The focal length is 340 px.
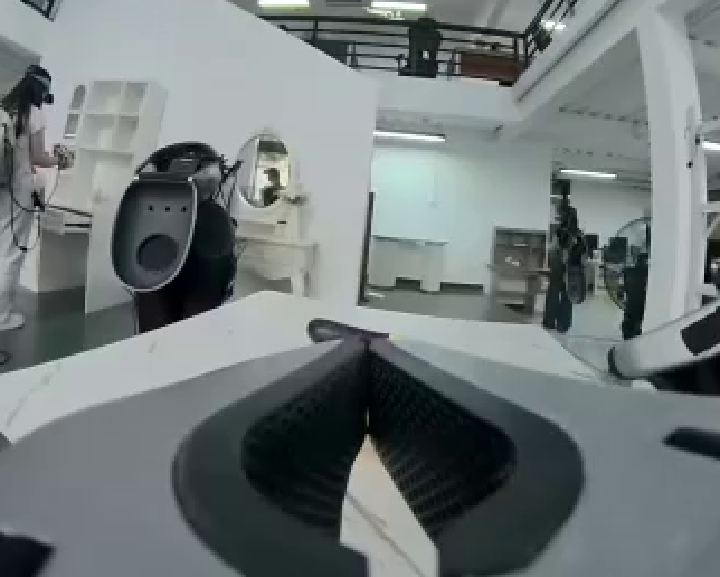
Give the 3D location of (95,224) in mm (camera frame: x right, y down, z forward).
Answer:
(-1882, -330, 2028)

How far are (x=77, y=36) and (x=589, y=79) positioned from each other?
5036mm

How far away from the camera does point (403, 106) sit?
3.553 meters

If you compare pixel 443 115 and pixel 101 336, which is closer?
pixel 101 336

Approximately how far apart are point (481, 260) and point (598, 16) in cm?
362.9

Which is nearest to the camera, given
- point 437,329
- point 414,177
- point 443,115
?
point 437,329

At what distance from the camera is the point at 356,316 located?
2.527 feet

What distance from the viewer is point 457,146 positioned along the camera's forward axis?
180.54 inches

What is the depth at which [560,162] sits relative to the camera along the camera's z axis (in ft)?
15.341

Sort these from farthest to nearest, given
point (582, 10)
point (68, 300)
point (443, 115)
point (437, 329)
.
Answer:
point (443, 115) > point (68, 300) > point (582, 10) > point (437, 329)

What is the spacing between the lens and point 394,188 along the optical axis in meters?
4.780

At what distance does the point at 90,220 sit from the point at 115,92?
1.166 metres

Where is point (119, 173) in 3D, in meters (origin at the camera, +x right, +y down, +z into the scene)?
(-2.011, -0.827, 2.334)

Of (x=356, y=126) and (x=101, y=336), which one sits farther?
(x=356, y=126)

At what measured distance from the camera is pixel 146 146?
230.4cm

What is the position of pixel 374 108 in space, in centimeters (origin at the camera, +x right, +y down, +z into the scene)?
(11.1, -130.9, 222.4)

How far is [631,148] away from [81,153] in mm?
7121

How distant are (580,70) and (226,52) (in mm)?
2940

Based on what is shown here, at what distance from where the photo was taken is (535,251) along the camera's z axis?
15.648 ft

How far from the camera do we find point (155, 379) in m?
0.379

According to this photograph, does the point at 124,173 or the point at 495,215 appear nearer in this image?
the point at 124,173

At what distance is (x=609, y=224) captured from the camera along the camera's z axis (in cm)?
524.5

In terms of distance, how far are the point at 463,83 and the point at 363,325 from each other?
12.629ft
